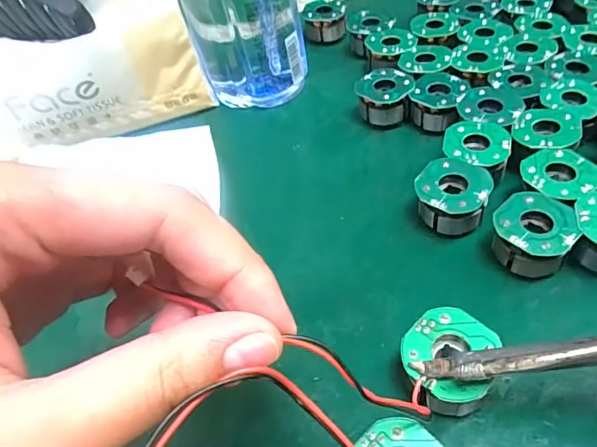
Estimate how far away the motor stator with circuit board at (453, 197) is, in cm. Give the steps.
Endpoints: (414, 187), (494, 187)
True span: about 3.6 cm
Apparent span = 494 - 414 = 80 px
Focal length: about 470 px
Depth = focal length * true span / apparent span = 470 * 3.6 / 80 = 21.1 cm
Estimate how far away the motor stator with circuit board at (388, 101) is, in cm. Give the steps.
Endpoints: (354, 86), (414, 86)
True span: about 3.4 cm
Apparent span = 414 - 354 = 60 px
Depth = focal length * true span / apparent span = 470 * 3.4 / 60 = 26.6 cm
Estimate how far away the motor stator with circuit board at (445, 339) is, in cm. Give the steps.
Endpoints: (450, 306), (451, 416)
True span: about 3.7 cm
Apparent span = sqrt((451 - 450)^2 + (416 - 306)^2) = 110 px
Depth = focal length * true span / apparent span = 470 * 3.7 / 110 = 15.8 cm
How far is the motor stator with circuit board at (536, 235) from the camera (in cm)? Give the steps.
Endpoints: (493, 235), (581, 235)
True span: about 3.6 cm
Apparent span = 581 - 493 = 88 px
Depth = focal length * true span / apparent span = 470 * 3.6 / 88 = 19.2 cm
